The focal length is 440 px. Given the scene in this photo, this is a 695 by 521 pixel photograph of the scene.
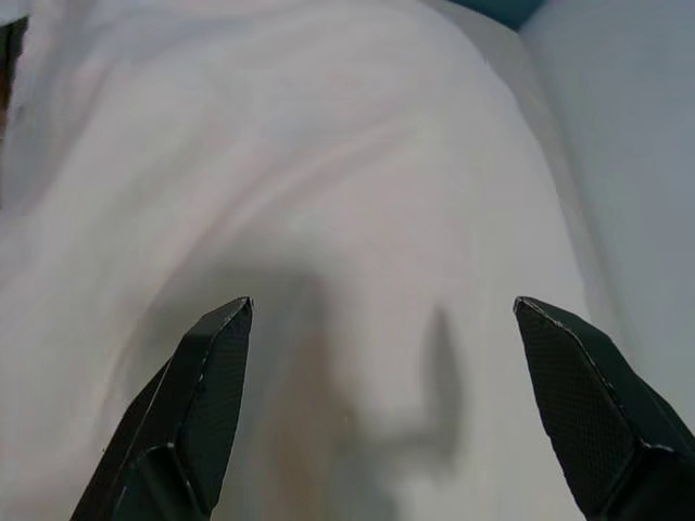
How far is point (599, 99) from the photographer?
866mm

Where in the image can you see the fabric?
(358, 217)

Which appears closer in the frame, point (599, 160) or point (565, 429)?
point (565, 429)

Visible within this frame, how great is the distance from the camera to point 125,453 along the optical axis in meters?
0.064

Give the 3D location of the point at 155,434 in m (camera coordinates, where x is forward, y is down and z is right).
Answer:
(0.068, 0.028, -0.030)

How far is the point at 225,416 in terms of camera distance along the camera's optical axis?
87mm

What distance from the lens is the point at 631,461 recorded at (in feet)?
0.227

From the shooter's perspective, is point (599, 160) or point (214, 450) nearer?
point (214, 450)

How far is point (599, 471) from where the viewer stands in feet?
0.251

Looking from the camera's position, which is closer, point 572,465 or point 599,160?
point 572,465

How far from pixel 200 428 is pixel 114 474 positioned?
0.64 inches

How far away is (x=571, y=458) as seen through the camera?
0.084m

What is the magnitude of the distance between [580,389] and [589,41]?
1.025 meters

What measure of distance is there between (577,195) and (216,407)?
2.959 ft

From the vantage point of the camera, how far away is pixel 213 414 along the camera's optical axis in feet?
0.265

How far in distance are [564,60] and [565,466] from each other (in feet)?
3.408

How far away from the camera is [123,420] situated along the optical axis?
70mm

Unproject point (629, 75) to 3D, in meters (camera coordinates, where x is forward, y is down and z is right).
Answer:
(0.834, -0.343, 0.536)
